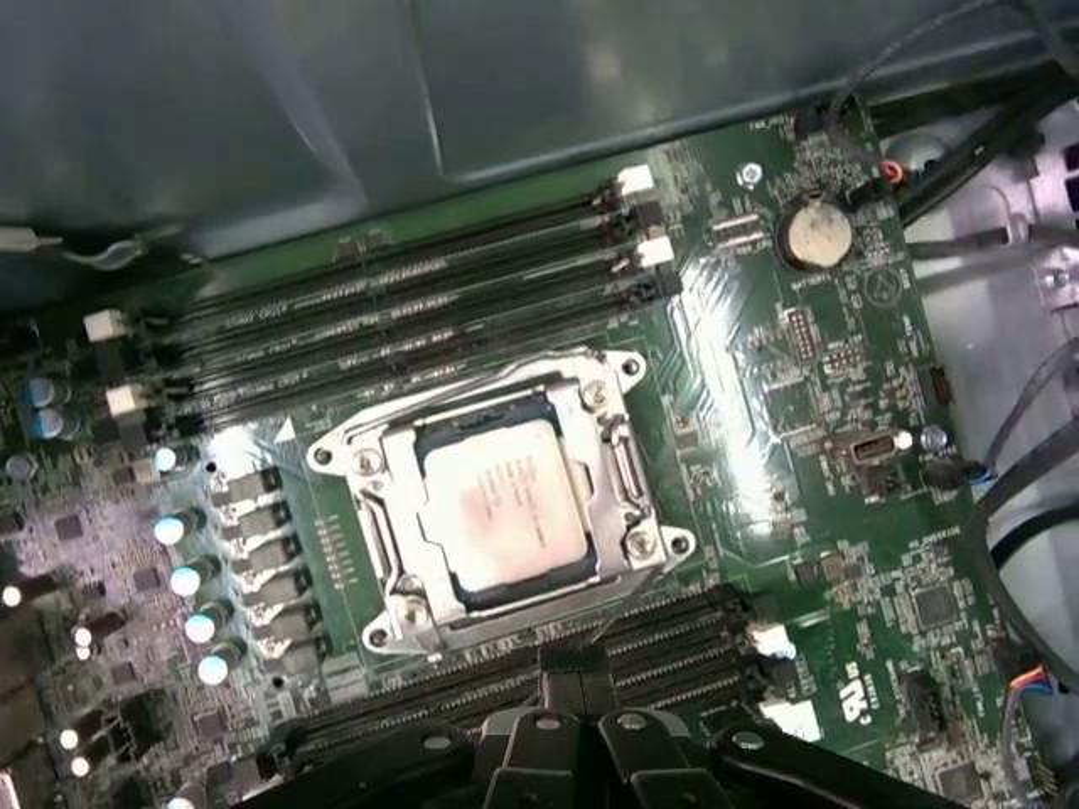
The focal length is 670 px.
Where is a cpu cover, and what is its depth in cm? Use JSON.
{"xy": [594, 442], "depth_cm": 19.5}
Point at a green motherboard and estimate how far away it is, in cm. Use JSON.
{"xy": [810, 420], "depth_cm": 20.7}
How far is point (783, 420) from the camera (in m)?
0.206
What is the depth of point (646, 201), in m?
0.185
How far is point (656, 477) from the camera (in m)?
0.203
